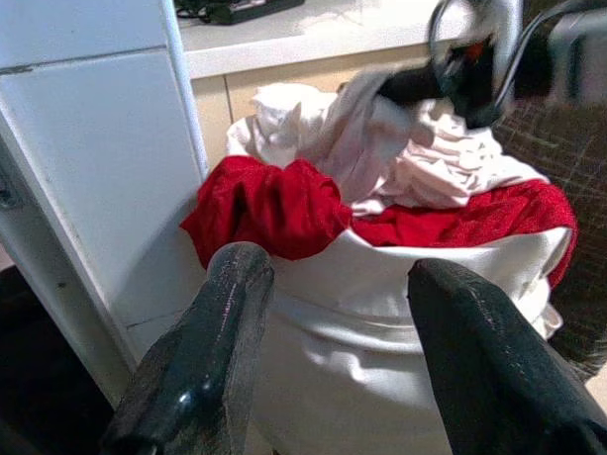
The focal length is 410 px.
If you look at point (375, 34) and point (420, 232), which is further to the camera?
point (375, 34)

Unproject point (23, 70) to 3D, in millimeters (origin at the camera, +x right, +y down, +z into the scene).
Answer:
(-198, -111, 282)

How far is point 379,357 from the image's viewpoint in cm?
31.7

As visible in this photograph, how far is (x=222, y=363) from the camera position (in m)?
0.06

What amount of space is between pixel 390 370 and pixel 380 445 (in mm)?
117

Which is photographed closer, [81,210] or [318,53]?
[81,210]

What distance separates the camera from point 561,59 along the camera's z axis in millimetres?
263

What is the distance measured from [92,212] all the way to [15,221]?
5.9 centimetres

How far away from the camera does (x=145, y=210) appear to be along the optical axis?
38.2cm

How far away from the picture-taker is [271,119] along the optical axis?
43.8 cm

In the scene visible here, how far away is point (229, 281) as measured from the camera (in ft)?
0.26

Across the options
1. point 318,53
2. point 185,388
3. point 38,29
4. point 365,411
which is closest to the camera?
point 185,388

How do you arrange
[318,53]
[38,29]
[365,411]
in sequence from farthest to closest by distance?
[318,53] > [365,411] > [38,29]

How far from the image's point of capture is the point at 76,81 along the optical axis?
0.30 meters

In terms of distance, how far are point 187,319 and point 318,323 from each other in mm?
264

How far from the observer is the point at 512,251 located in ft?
1.03

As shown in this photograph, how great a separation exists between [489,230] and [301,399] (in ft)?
0.77

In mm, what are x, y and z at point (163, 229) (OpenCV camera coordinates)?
(-139, 3, 401)

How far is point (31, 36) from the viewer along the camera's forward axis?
273 millimetres

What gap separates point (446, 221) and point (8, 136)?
387mm

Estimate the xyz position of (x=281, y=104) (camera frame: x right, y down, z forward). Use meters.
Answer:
(-0.025, -0.139, 0.452)

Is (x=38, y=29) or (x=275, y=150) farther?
(x=275, y=150)
